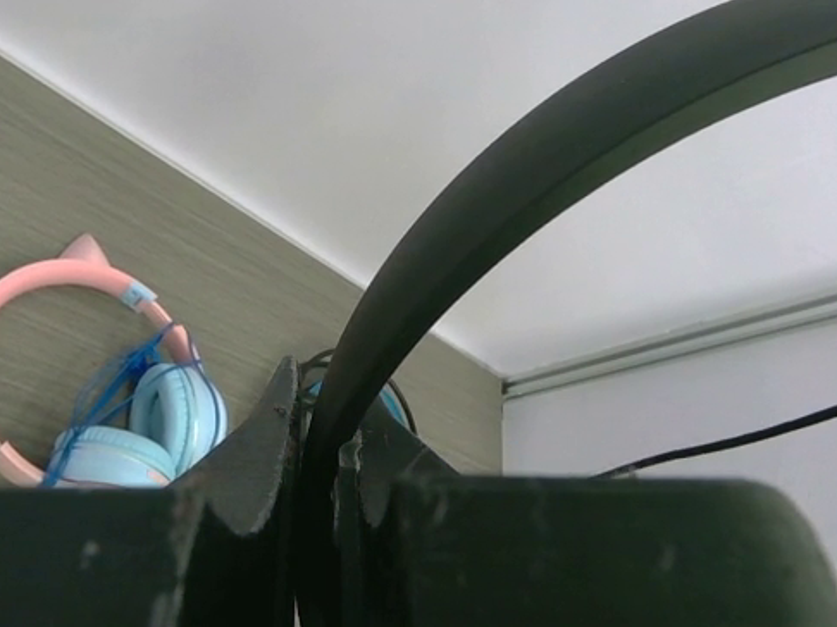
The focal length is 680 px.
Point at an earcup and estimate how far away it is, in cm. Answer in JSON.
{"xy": [107, 455], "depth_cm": 44.9}
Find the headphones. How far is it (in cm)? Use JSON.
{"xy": [176, 409], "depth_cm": 49.7}
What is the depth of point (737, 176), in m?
0.632
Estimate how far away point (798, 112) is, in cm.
56.2
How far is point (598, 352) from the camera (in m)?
0.927
